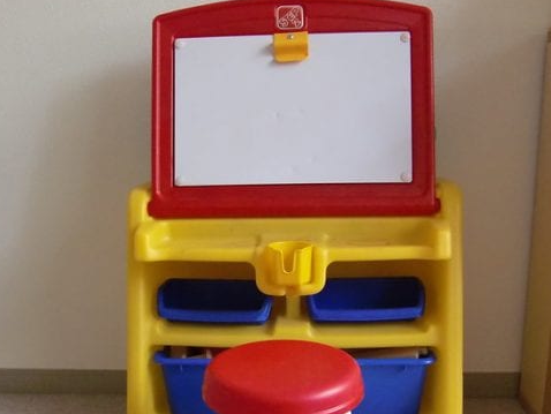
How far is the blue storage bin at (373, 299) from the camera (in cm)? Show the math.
Edges: (306, 301), (425, 299)
Real size ≈ 18.9 cm
Apparent size = √((425 - 306)² + (301 - 299)²) = 119 px
Focal length ≈ 680 px
Depth = focal length × real size / apparent size = 680 × 18.9 / 119 = 108.0 cm
